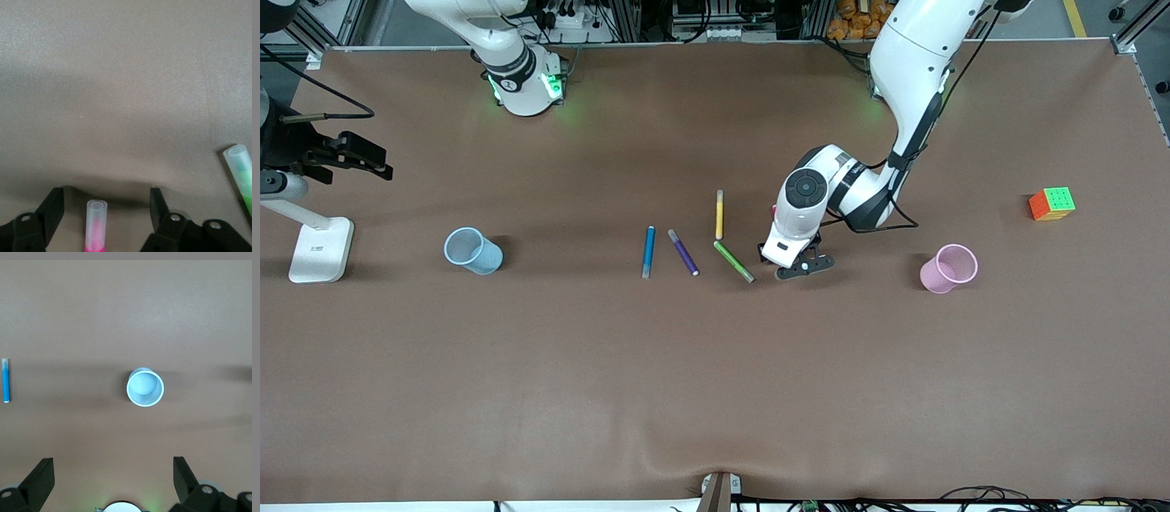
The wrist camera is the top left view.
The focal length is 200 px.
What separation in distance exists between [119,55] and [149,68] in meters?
0.022

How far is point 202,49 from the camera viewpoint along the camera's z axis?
139 mm

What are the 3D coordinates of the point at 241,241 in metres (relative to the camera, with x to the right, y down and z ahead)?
(0.053, 0.053, 0.093)

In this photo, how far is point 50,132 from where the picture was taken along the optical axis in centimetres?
14.9

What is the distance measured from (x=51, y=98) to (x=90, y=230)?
105 mm

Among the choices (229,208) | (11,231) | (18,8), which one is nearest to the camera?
(11,231)

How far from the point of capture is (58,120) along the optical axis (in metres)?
0.147

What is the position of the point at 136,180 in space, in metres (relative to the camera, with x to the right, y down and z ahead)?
(0.008, 0.042, 0.156)

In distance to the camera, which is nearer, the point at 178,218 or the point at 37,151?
the point at 178,218

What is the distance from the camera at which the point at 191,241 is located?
102mm

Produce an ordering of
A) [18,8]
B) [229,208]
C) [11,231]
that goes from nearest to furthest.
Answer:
[11,231] → [18,8] → [229,208]

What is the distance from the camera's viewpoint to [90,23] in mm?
136

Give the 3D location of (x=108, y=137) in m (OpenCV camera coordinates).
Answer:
(-0.013, 0.008, 0.150)

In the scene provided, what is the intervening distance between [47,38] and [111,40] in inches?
1.74

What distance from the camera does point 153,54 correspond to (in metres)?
0.140

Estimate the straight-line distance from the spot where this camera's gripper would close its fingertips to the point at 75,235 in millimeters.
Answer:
37

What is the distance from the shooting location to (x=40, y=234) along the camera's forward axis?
0.298 feet

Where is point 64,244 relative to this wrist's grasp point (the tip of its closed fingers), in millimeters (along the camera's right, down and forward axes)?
(-36, 35, 3)

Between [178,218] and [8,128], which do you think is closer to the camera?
[178,218]

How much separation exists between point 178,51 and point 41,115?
10.7 centimetres

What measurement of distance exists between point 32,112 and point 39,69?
0.032 m

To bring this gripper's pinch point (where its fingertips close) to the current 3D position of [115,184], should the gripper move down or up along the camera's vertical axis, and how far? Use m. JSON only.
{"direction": "up", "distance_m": 0.018}

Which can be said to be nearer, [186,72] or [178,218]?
[178,218]

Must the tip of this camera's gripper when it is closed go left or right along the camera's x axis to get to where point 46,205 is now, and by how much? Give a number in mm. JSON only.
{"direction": "left", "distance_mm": 35}

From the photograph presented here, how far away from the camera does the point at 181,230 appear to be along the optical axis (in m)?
0.102

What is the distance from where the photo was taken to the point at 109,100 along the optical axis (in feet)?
0.476

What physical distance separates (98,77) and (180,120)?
2.59 inches
